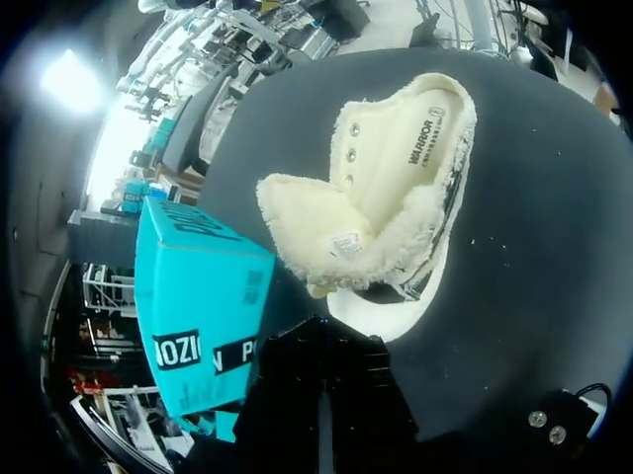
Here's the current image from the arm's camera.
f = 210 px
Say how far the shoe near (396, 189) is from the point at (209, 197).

44.5 centimeters

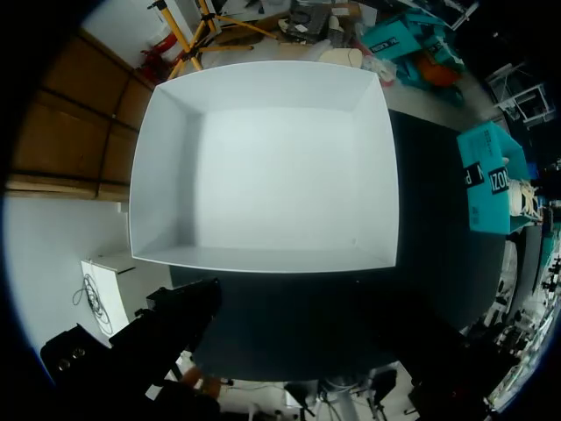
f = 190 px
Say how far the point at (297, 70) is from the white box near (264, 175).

20.0 centimeters

